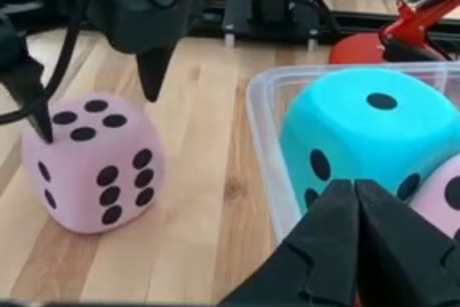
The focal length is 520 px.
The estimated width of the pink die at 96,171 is 9 centimetres.
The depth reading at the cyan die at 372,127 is 26 centimetres.
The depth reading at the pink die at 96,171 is 36 centimetres.
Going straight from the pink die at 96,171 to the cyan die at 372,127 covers 20 centimetres.
